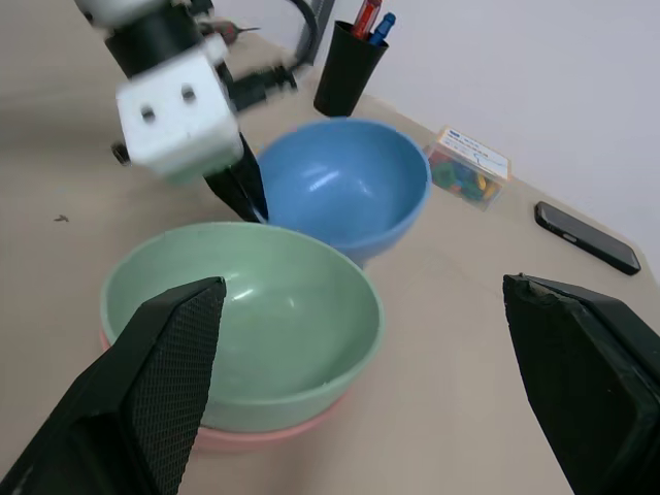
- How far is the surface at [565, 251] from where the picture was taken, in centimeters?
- Approximately 58.1 cm.
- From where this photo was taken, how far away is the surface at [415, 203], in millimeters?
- Close to 292 mm.
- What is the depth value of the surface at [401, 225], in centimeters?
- Maybe 27.2 cm.
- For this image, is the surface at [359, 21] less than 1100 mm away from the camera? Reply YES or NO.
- YES
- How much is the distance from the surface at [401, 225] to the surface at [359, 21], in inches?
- About 15.6 in apart.
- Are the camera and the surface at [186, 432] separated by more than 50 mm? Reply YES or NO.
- YES
